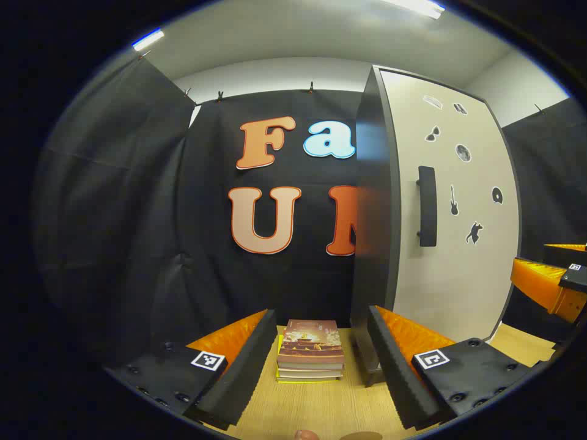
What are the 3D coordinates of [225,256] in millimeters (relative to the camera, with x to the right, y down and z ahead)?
(-295, 173, 806)

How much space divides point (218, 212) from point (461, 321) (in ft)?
3.059

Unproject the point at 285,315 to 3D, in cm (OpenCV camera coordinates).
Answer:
(-4.8, 46.8, 77.4)

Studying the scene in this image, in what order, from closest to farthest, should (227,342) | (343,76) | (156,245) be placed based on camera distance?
(227,342) < (156,245) < (343,76)

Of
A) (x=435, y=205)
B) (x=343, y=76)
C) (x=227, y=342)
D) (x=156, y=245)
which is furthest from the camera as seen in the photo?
(x=343, y=76)

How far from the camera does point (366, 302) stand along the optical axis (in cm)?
42.2

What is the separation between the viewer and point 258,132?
2.727 ft

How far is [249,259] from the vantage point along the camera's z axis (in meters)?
0.791

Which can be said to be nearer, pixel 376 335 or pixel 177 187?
pixel 376 335

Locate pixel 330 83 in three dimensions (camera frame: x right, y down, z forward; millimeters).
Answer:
(164, -871, 840)

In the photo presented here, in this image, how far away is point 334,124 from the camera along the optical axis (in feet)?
2.634

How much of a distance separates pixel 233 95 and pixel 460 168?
1161mm

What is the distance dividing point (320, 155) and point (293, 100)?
41.0 cm

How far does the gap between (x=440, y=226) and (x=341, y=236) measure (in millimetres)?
473

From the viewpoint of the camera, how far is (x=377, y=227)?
0.380m

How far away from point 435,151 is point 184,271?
0.996 meters

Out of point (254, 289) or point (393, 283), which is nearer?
point (393, 283)

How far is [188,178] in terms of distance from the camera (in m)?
0.814

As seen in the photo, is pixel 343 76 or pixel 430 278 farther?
pixel 343 76

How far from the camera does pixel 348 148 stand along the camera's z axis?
2.557 feet

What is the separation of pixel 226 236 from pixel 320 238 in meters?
0.394

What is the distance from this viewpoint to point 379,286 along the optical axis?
33.4 centimetres

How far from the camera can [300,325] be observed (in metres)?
0.582
